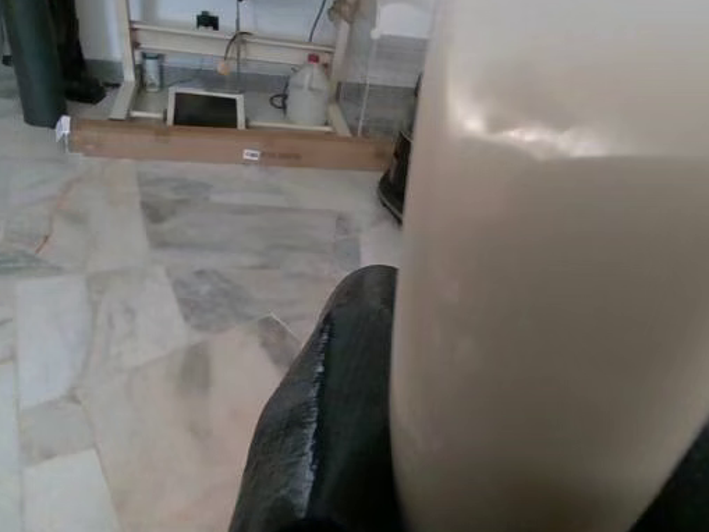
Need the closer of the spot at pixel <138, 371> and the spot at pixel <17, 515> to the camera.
The spot at pixel <17, 515>
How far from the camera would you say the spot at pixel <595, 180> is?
50 mm
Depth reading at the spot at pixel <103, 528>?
831 mm
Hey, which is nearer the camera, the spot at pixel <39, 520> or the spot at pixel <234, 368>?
The spot at pixel <39, 520>
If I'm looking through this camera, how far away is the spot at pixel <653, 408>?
61 mm
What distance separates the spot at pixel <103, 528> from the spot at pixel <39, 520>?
91 mm
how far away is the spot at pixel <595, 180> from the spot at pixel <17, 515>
1001 mm
